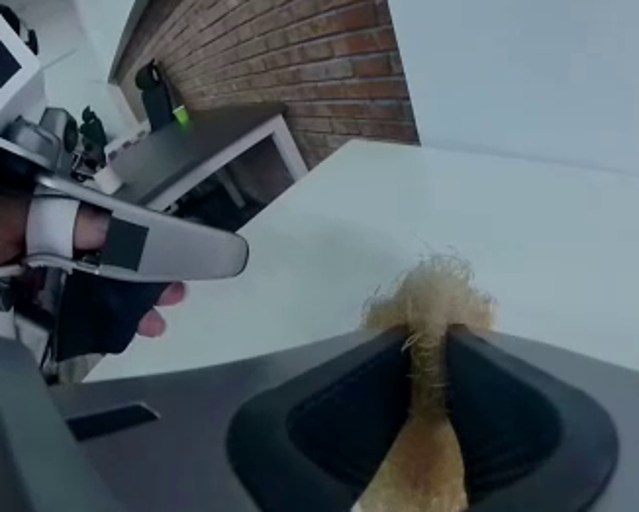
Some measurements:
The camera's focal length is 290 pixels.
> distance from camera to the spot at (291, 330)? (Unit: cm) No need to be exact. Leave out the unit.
30
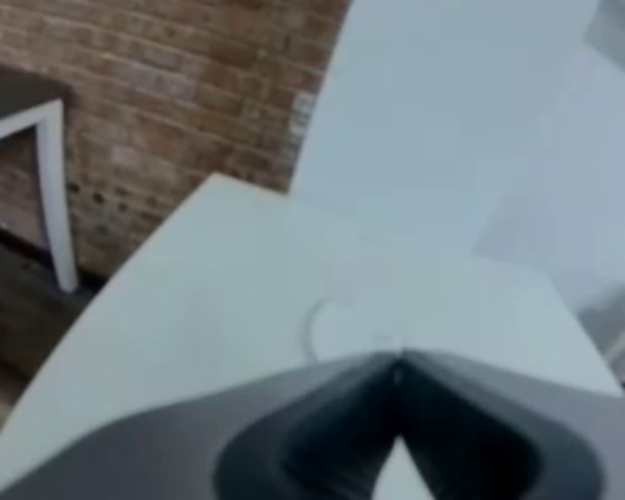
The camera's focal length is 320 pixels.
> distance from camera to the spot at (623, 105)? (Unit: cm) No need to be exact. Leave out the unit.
56
